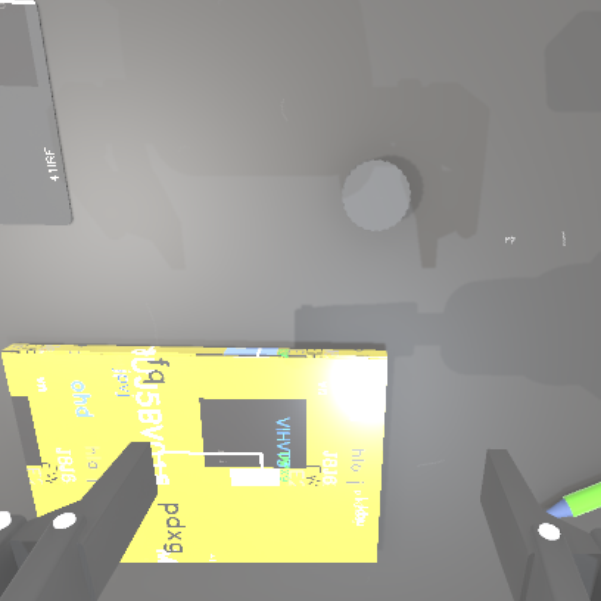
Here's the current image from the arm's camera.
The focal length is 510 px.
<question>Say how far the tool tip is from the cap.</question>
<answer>115 mm.</answer>
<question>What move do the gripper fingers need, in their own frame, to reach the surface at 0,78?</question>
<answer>132 mm left, 114 mm up, 101 mm forward.</answer>
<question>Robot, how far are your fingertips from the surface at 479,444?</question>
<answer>140 mm.</answer>
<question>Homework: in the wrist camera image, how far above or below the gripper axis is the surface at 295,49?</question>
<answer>125 mm up.</answer>
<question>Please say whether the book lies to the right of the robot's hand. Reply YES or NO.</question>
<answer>NO.</answer>
